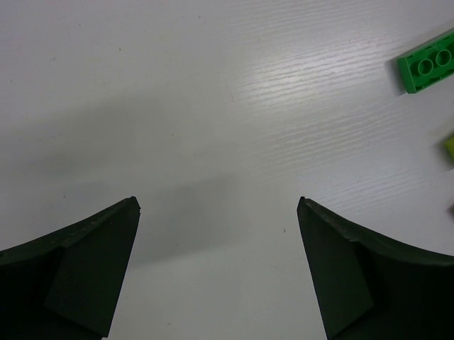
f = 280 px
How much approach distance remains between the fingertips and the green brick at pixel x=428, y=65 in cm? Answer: 12.9
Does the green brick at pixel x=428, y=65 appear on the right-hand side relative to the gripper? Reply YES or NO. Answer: YES
